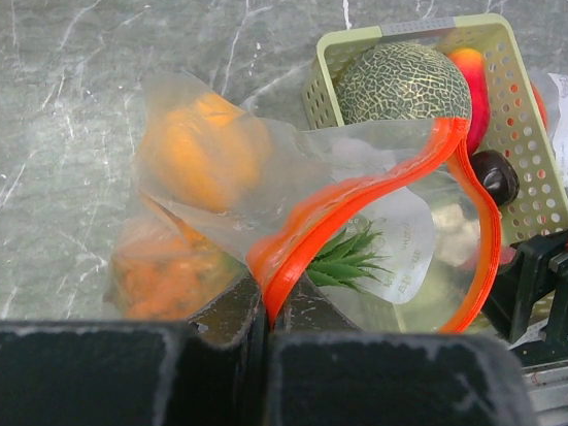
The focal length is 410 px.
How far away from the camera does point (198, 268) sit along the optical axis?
0.849ft

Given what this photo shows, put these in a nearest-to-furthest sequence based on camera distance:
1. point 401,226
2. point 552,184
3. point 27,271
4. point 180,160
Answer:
point 401,226 < point 180,160 < point 27,271 < point 552,184

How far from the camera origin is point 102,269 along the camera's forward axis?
341 millimetres

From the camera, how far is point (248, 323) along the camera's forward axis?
0.08 metres

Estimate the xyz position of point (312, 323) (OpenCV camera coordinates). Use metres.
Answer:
(0.006, 0.022, 0.081)

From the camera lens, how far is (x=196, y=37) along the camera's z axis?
38.5cm

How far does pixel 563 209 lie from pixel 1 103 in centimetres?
50.4

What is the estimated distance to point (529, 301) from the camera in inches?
11.38

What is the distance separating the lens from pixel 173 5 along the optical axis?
38.3 cm

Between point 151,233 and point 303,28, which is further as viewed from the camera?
point 303,28

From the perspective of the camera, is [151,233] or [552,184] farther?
[552,184]

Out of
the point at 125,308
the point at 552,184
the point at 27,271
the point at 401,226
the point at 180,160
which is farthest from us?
the point at 552,184

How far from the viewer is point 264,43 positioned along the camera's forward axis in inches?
15.80

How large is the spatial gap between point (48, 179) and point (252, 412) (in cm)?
33.9

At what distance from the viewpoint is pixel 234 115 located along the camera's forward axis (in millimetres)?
320

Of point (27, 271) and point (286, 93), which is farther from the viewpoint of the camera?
point (286, 93)

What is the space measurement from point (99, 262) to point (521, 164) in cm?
40.8

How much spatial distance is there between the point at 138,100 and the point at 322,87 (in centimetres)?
16.6

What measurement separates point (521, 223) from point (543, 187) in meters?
0.05

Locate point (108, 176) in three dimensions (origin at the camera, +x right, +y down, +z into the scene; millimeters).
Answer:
(-150, -31, 351)

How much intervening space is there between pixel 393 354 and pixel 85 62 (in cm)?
40.0

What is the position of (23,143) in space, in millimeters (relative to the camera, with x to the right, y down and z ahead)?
(-215, -57, 337)

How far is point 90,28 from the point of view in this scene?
361 millimetres
